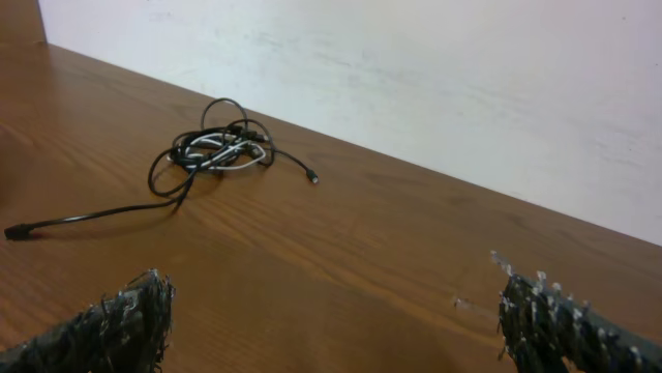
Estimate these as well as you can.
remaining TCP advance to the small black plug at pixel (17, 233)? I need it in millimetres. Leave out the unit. 189
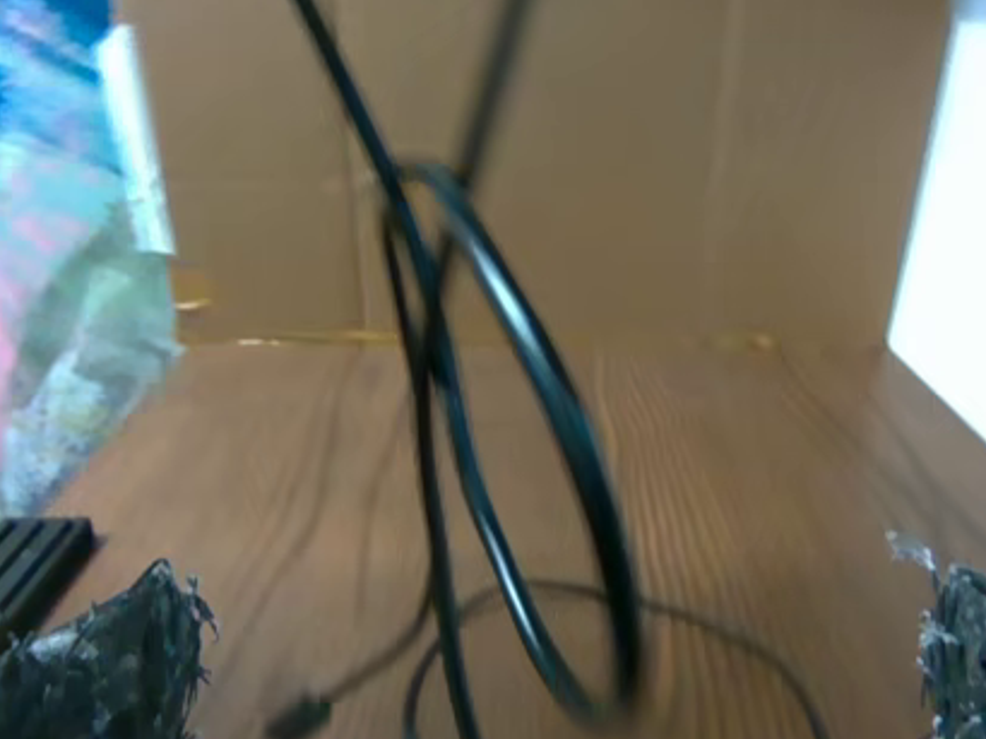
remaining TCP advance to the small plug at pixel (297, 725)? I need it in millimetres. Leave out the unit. 233
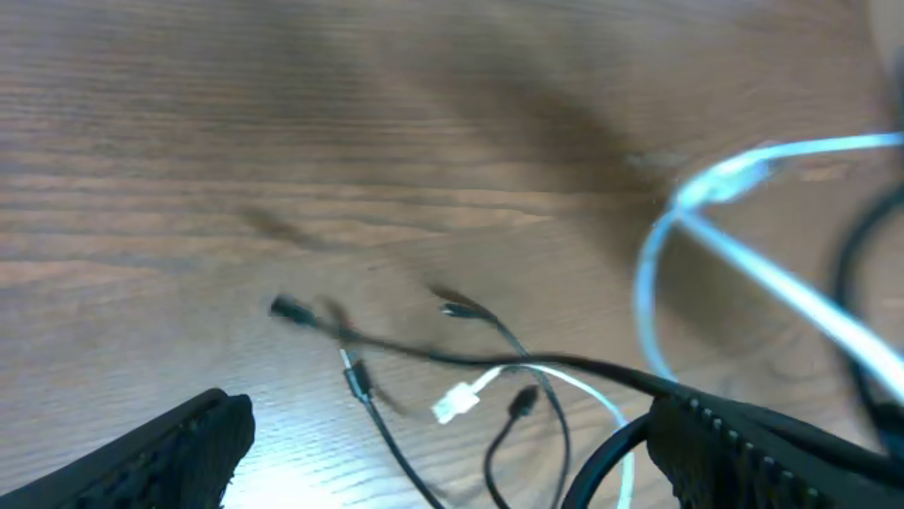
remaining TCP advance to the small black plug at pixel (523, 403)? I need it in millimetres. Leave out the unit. 200
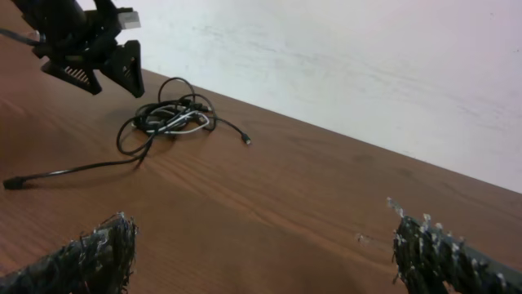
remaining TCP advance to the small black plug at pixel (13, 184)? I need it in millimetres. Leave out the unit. 188
